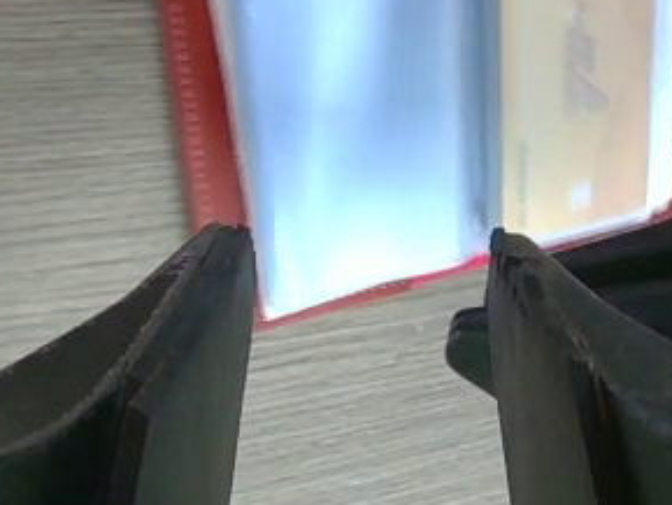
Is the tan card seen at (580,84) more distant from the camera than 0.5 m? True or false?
false
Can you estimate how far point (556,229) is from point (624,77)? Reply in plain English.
Roughly 0.048 m in a straight line.
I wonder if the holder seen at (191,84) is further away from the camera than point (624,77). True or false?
false
